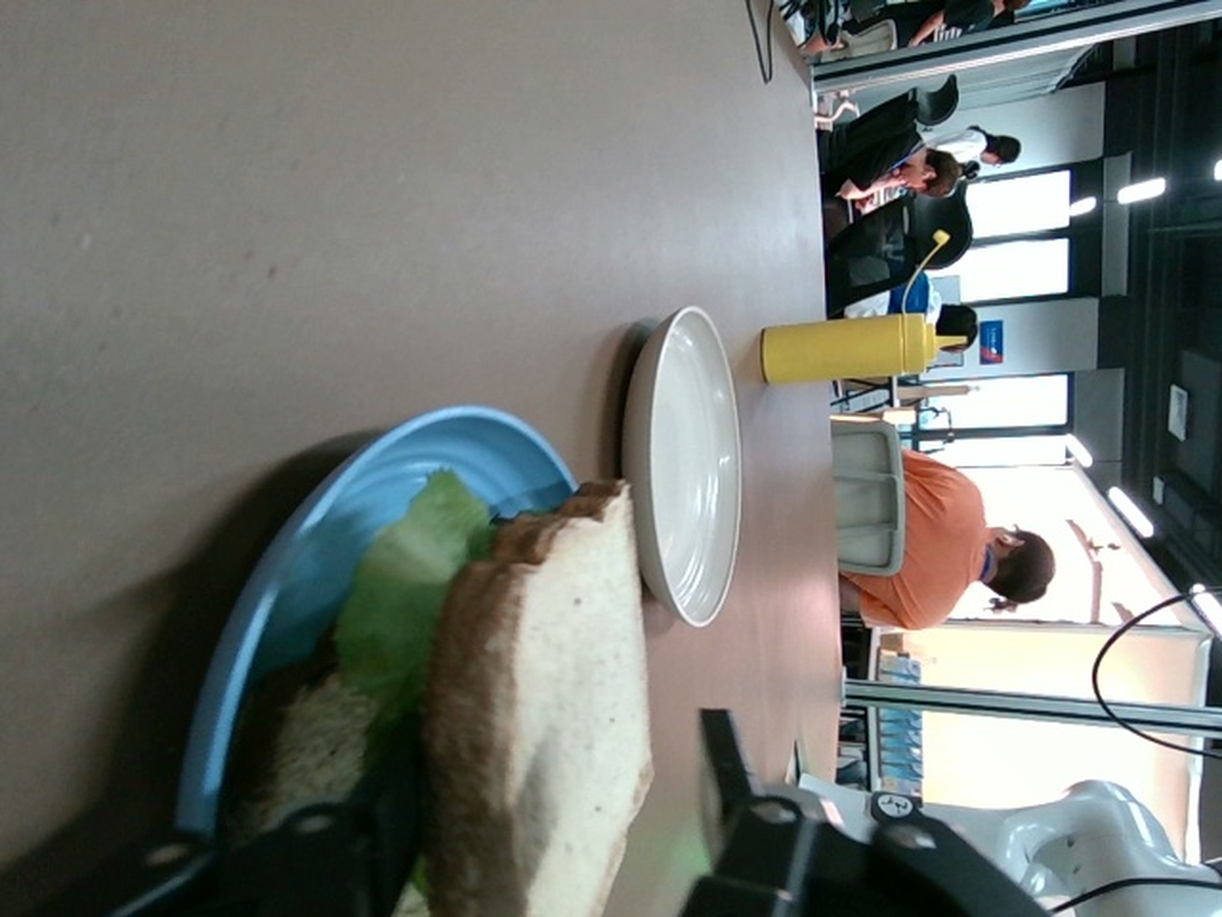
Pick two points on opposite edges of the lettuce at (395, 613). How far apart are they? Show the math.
Real size ≈ 5.7 cm
Edge pixels: (361, 690), (458, 478)
Apparent size = sqrt((458 - 361)^2 + (690 - 478)^2) = 233 px
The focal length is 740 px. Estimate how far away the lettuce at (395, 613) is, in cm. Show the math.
Distance = focal length * real size / apparent size = 740 * 5.7 / 233 = 18.1 cm
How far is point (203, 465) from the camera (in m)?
0.171
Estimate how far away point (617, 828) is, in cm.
18.6
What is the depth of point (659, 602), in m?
0.473
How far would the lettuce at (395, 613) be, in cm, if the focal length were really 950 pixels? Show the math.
Distance = focal length * real size / apparent size = 950 * 5.7 / 233 = 23.2 cm
